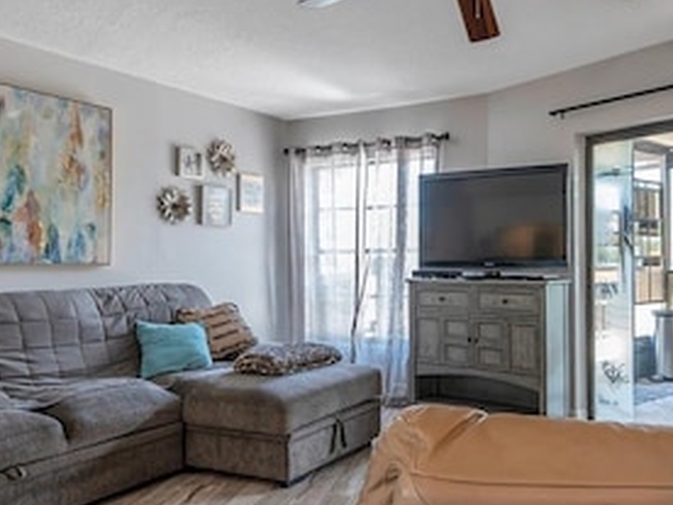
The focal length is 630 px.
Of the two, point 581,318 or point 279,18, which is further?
point 581,318

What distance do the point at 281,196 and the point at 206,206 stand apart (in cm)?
87

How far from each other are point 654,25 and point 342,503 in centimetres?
299

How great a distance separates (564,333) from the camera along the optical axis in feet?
13.1

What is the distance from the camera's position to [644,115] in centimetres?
364

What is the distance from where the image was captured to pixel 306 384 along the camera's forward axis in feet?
11.4

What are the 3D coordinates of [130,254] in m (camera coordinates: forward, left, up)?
(4.57, 1.39, -0.02)

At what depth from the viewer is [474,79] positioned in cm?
437

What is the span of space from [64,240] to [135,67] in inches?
48.4

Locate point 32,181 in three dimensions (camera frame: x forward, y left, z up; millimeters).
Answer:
(3975, 1759, 413)

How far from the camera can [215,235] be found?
204 inches

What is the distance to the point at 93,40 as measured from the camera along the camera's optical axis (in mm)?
3861

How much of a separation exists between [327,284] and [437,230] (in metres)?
1.24

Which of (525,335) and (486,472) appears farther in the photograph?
(525,335)

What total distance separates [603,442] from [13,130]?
3.94m

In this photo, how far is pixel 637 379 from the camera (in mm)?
4114

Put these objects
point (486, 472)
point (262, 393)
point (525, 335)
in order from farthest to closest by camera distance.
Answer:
point (525, 335)
point (262, 393)
point (486, 472)

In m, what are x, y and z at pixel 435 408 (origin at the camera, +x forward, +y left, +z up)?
(0.79, -0.13, -0.20)

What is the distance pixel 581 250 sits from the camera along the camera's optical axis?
163 inches

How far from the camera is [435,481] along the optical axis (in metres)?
0.70

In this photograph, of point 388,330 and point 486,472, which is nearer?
point 486,472

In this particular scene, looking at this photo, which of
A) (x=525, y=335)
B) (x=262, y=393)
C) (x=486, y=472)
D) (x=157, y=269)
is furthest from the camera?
(x=157, y=269)

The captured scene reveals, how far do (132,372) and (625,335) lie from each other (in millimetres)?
3197
